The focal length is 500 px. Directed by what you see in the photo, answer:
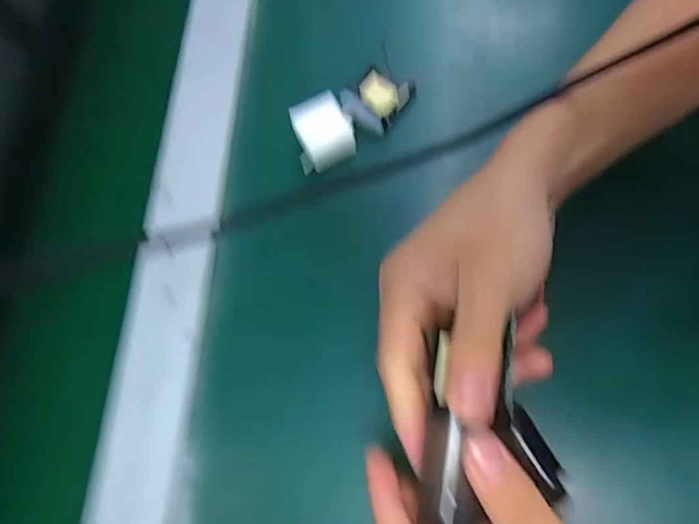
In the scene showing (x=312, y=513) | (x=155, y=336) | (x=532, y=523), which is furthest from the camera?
(x=155, y=336)

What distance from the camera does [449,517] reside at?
0.185m

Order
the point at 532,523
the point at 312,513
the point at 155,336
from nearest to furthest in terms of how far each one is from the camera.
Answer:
the point at 532,523
the point at 312,513
the point at 155,336

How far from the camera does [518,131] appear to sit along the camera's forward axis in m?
0.238

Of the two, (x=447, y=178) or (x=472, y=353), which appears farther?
(x=447, y=178)

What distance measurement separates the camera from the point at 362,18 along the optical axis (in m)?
0.733

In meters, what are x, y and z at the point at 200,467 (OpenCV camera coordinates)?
(-0.092, 0.130, 0.332)

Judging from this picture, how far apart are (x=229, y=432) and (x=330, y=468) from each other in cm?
7.2

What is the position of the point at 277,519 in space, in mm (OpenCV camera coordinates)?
(-44, 162, 324)

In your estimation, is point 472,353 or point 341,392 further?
point 341,392

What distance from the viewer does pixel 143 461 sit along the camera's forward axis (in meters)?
0.345

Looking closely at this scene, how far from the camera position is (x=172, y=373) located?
1.185ft

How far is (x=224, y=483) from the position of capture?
1.085 ft

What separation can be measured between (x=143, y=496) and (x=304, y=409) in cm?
11.1

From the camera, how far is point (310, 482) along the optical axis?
13.38 inches

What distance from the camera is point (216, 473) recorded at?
0.332 metres

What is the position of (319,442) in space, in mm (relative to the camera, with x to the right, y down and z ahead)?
(-19, 125, 353)

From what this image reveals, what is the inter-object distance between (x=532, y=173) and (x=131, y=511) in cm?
31.4

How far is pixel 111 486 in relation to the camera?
0.335 m

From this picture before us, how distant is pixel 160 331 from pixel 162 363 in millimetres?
21

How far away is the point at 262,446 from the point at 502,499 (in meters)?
0.207

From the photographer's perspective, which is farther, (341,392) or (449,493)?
(341,392)

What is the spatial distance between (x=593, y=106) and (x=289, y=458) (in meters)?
0.286
